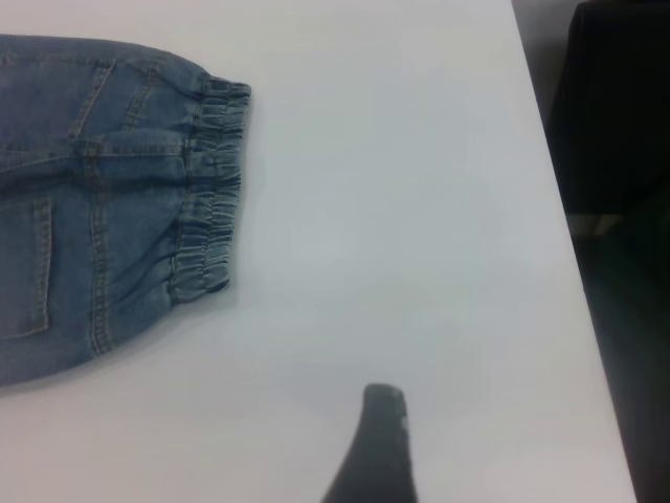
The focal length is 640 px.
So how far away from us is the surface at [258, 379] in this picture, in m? 0.44
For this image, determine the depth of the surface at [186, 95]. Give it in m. 0.58
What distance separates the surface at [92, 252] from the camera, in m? 0.48
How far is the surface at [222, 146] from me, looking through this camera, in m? 0.55
